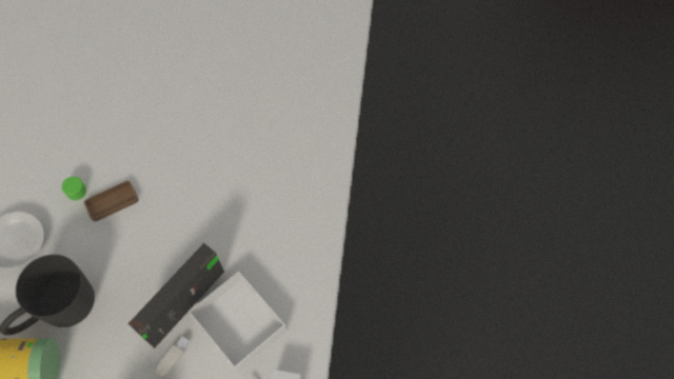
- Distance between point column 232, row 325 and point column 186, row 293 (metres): 0.082 m
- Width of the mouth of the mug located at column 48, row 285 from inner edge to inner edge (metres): 0.082 m
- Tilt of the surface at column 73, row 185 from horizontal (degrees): 1 degree
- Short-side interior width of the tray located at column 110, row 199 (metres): 0.030 m
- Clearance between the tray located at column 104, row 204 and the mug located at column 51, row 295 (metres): 0.080 m
